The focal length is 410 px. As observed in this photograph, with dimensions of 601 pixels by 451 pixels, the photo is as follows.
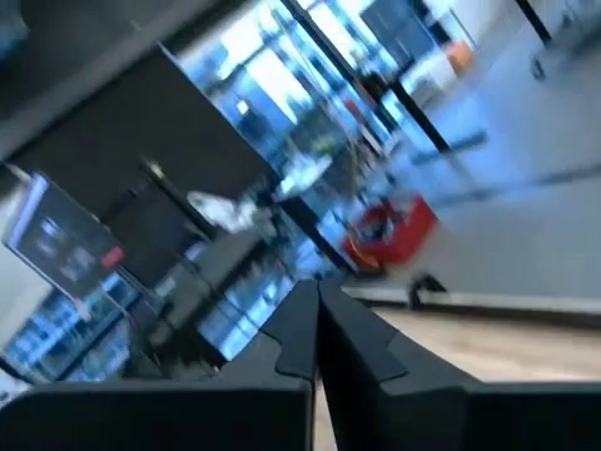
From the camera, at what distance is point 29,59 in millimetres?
3149

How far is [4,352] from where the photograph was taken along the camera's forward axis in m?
2.85

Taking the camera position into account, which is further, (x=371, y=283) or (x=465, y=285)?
(x=371, y=283)

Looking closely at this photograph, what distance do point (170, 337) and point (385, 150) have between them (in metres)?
4.11

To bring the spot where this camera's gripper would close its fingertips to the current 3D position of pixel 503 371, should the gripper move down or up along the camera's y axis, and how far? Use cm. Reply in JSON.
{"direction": "down", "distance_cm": 16.4}

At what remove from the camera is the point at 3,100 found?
3.05 m

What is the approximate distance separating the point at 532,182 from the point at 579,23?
1.88 meters

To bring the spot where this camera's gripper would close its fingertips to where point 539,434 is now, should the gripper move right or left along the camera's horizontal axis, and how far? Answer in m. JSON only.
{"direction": "right", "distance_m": 0.017}

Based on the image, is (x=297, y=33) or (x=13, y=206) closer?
(x=13, y=206)

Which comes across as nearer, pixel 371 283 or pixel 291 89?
pixel 371 283

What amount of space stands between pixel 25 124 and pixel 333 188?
2.63 metres

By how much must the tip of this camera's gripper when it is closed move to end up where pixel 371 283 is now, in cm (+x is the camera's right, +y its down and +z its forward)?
(45.4, 36.2, 256.9)

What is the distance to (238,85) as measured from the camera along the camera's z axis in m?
4.17

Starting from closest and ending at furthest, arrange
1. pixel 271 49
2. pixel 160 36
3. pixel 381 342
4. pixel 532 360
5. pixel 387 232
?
1. pixel 381 342
2. pixel 532 360
3. pixel 387 232
4. pixel 160 36
5. pixel 271 49

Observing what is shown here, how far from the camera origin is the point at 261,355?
6.5 centimetres

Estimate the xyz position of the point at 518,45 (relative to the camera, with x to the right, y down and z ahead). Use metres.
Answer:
(2.213, -1.826, 4.217)

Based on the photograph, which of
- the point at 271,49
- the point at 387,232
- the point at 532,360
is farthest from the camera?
the point at 271,49

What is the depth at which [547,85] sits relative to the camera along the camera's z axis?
3098 mm

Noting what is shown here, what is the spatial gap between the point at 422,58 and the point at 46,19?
407.7 cm

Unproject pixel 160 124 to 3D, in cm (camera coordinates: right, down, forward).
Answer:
(-123.4, -89.0, 351.2)

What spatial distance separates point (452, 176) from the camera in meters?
3.10

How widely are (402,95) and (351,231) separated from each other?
1.18m

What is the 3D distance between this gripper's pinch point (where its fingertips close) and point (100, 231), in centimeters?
116.3

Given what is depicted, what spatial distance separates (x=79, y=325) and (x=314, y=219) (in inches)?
79.87

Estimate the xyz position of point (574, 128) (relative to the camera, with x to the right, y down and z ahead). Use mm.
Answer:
(1583, -563, 2422)

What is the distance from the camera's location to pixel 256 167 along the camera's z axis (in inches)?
149.04

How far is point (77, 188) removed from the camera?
3210mm
